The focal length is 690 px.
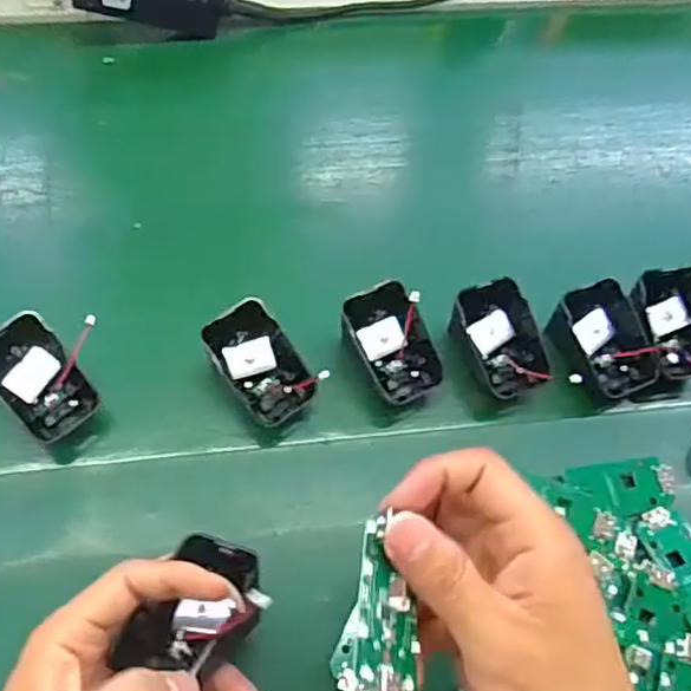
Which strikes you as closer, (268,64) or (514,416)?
(514,416)

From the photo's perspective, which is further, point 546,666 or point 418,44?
point 418,44

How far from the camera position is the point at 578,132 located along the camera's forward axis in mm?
570

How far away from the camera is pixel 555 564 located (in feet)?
0.85

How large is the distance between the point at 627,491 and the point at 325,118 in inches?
20.37

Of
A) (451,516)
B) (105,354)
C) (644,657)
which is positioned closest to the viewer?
(451,516)

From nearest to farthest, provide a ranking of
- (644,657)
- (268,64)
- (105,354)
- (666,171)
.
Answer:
(644,657)
(666,171)
(268,64)
(105,354)

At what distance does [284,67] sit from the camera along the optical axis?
715 mm

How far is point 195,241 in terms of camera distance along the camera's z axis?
0.76 m

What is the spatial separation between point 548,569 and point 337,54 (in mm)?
605

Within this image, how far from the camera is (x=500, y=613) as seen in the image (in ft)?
0.81

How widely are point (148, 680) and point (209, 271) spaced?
583mm

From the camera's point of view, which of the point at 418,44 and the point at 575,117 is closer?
the point at 575,117

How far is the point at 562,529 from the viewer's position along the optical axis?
267 millimetres

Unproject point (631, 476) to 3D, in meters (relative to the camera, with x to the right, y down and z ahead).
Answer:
(0.160, 0.074, 0.399)

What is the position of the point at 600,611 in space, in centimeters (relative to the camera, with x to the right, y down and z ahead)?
(9.4, 9.9, 26.0)

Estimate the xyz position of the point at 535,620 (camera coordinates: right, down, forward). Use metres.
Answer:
(0.066, 0.097, 0.246)

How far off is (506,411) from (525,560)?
0.580ft

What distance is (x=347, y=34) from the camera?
712 millimetres

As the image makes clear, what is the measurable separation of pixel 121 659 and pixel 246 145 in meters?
0.58

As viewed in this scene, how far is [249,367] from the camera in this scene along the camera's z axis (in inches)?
15.79

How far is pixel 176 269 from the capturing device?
2.516 ft

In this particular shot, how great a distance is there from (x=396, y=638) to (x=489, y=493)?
0.213 feet
